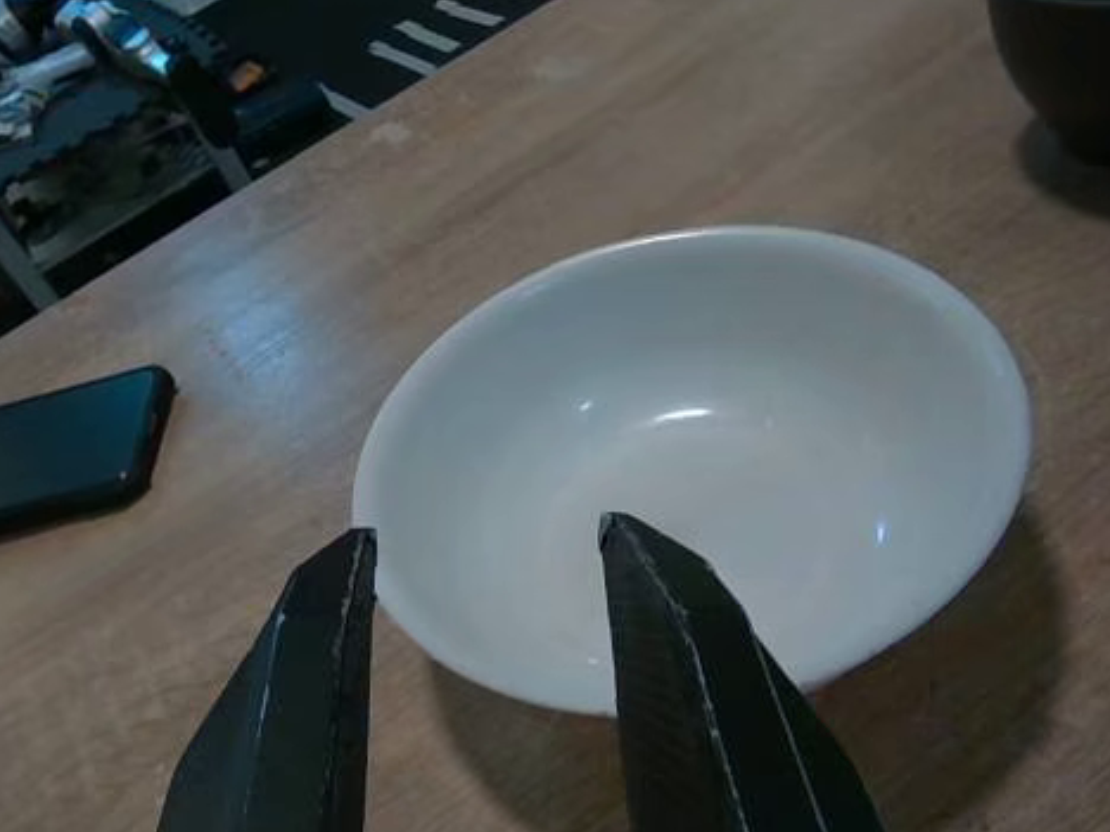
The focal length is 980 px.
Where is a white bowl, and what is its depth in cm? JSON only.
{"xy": [786, 397], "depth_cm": 26.4}
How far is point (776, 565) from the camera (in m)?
0.251
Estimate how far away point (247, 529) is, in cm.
33.9
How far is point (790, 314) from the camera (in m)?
0.259
